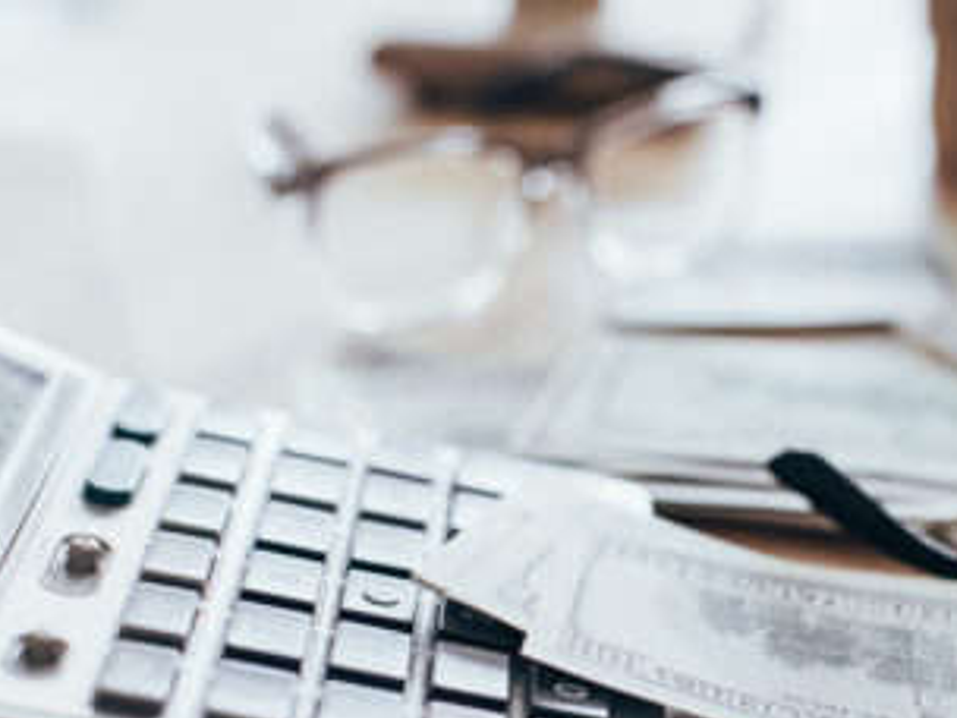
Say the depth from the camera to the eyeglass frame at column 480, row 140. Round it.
64 cm
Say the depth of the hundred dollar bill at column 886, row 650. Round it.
47 cm
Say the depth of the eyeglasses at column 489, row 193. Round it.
67 cm
